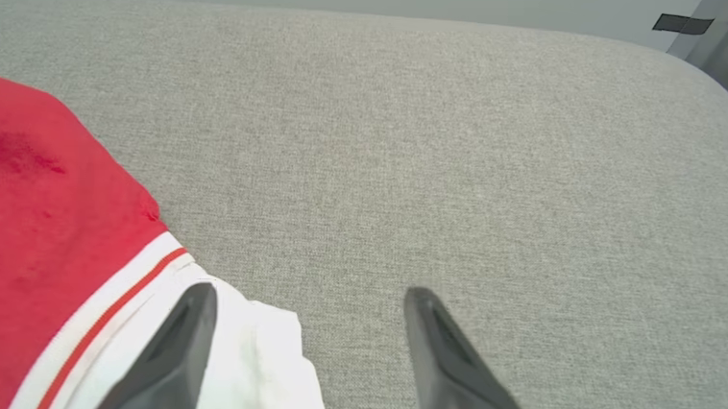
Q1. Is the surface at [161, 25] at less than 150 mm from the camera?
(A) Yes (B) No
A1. B

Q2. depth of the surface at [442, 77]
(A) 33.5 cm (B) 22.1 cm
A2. A

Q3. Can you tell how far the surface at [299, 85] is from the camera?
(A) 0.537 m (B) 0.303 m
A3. B

